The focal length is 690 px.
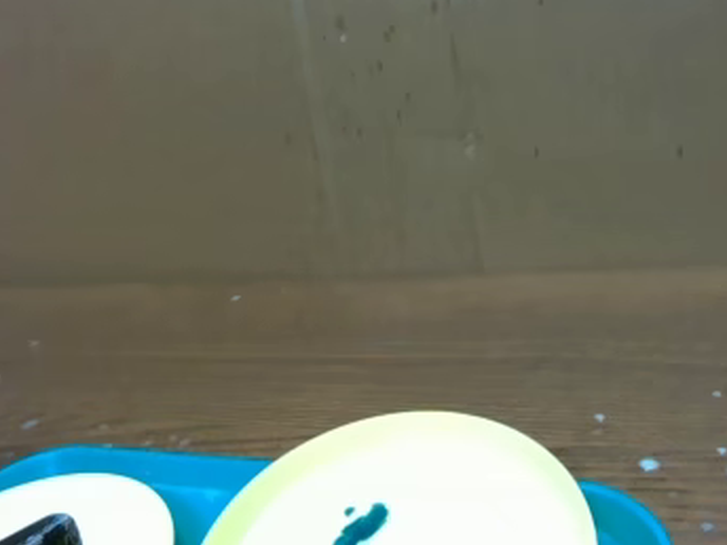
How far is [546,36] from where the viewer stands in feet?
1.796

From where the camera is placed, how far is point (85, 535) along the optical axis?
1.287 feet

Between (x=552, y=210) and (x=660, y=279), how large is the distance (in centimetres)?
11.0

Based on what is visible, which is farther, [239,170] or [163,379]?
[239,170]

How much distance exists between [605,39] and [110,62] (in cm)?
47.7

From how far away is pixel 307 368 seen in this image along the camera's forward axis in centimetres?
53.9

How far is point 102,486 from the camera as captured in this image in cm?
41.1

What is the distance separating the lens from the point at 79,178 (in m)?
0.790

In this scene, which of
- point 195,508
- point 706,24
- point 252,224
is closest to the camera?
point 195,508

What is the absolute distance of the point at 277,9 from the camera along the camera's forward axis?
0.624 m

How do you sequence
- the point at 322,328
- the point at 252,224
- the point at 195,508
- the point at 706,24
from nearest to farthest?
the point at 195,508 → the point at 706,24 → the point at 322,328 → the point at 252,224

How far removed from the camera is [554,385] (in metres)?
0.451

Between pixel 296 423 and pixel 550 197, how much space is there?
0.976 ft

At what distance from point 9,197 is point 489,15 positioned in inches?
23.87

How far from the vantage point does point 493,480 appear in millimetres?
342

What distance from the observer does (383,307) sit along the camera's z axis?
2.028 ft

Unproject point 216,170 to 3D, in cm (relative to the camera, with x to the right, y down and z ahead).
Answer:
(-14.8, -10.4, 71.6)

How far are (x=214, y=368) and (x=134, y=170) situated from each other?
293 mm

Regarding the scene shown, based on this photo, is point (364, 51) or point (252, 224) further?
point (252, 224)

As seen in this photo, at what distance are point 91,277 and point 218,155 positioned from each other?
10.16 inches

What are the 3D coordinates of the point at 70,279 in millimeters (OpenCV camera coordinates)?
(-354, 10, 858)

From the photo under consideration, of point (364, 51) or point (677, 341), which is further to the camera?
point (364, 51)

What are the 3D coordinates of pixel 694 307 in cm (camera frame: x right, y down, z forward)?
(25.6, 2.7, 51.2)
